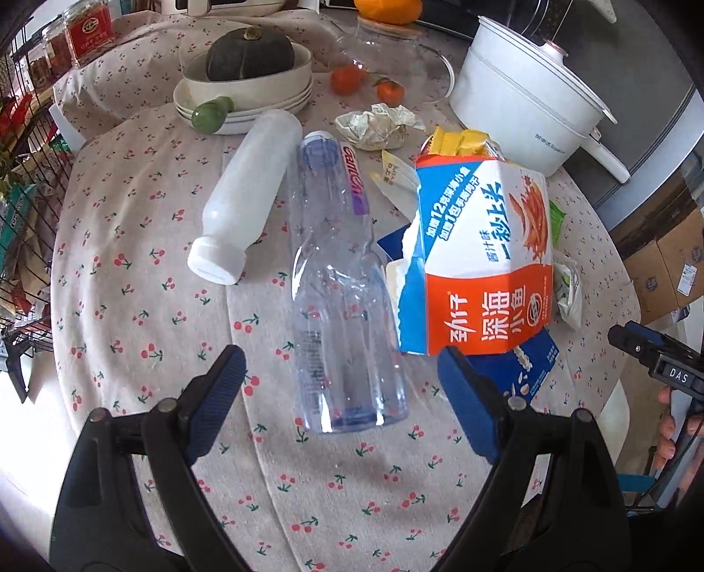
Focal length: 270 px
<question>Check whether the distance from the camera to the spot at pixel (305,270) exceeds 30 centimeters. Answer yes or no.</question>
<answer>no</answer>
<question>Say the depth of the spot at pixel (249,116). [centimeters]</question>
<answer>22</answer>
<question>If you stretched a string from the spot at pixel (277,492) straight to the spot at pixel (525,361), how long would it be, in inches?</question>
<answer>8</answer>
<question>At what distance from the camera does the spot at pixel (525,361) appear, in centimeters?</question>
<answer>17</answer>
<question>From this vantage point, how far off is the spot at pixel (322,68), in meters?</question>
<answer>0.34</answer>
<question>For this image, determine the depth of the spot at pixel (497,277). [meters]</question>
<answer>0.14</answer>
